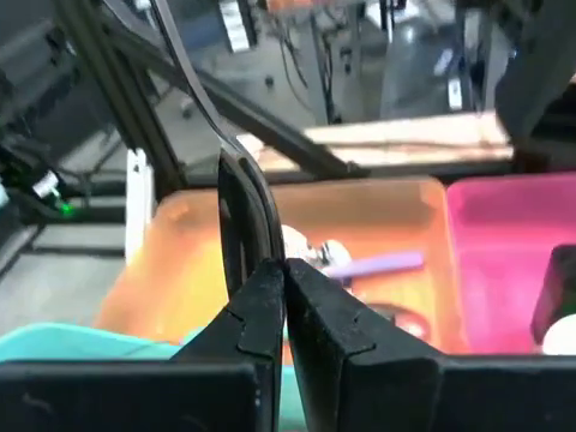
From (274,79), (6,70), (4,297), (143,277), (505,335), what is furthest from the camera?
(274,79)

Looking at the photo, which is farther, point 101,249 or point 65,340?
point 101,249

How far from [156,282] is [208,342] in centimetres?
31.8

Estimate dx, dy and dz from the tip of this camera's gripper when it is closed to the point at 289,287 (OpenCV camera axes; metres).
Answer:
(0.000, -0.001, -0.016)

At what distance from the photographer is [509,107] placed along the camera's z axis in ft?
0.467

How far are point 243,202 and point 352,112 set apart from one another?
2.089 meters

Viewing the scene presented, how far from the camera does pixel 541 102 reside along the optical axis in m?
0.137

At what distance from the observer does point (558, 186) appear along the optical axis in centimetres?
31.8

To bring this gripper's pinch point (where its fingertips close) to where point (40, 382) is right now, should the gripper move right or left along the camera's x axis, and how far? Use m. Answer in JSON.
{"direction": "left", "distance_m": 0.024}

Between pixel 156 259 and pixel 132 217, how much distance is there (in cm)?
6.1

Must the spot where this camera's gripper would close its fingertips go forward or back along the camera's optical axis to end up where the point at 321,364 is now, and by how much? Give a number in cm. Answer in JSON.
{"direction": "back", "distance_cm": 3.2}

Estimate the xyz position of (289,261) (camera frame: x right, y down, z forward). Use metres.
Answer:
(0.000, 0.012, 0.107)

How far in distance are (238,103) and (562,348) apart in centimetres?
27.5

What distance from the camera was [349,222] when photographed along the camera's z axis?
378 millimetres

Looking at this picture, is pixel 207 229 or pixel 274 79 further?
pixel 274 79

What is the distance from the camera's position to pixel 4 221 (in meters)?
1.961

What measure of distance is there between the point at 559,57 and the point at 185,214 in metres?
0.327

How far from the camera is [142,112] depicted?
36.4cm

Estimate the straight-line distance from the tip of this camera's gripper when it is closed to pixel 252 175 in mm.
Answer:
32

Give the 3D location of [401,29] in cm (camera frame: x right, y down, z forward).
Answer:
(69.7, -115.8, 248.4)

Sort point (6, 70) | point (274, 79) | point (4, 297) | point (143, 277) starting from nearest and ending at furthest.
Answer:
point (143, 277) < point (6, 70) < point (4, 297) < point (274, 79)

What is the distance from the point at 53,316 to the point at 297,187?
5.294 ft

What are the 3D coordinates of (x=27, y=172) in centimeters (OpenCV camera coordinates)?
(-34.8, -5.8, 49.0)

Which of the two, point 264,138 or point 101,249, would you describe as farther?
point 101,249

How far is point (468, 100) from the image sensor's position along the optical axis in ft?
5.618

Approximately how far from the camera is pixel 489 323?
0.969 feet

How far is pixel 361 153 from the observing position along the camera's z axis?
1.614 ft
